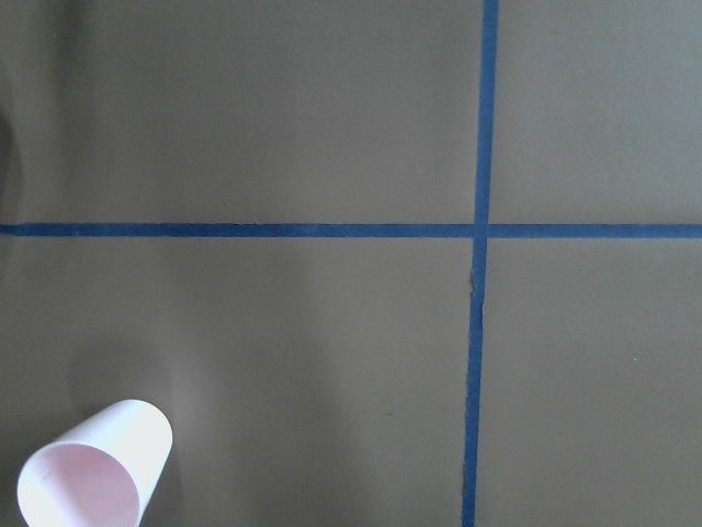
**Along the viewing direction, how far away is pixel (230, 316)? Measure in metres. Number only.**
0.369

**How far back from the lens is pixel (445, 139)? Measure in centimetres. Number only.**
34.5

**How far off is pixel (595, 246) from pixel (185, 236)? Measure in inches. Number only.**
11.3

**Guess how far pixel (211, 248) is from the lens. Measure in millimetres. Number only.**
361

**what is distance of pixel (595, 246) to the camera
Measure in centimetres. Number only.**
35.6

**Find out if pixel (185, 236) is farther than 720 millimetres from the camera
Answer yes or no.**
No.

